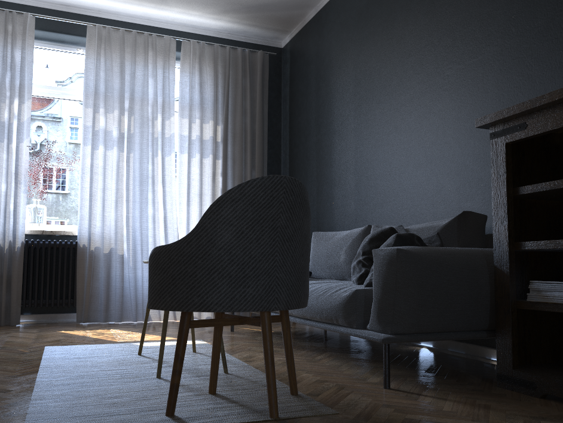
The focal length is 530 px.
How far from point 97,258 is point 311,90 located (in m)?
2.57

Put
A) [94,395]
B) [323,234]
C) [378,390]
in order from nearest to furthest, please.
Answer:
[94,395] < [378,390] < [323,234]

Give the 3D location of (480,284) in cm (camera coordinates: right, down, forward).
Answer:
(87, 32, 233)

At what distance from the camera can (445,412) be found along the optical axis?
1842 mm

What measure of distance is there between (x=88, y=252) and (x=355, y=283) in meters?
2.95

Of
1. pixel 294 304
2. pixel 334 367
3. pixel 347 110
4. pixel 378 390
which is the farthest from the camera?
pixel 347 110

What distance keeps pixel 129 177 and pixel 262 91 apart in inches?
65.5

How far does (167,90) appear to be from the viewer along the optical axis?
17.0 ft

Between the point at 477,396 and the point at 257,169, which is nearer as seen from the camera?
the point at 477,396

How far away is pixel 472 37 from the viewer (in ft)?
10.3

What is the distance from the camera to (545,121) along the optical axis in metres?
2.10

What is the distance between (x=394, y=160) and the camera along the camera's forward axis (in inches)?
150

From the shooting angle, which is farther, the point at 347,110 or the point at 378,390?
the point at 347,110

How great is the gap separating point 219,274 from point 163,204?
135 inches

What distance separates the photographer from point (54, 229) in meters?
5.05

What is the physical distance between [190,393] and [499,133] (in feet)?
5.56

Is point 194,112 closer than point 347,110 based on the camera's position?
No

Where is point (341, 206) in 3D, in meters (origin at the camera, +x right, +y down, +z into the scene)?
(0.51, -0.04, 4.50)

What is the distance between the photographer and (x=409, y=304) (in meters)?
2.21

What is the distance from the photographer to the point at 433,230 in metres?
2.80

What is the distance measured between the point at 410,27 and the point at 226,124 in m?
2.25

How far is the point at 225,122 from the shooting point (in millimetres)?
5373

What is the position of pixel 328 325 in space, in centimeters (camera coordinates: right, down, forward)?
(23, 57, 263)
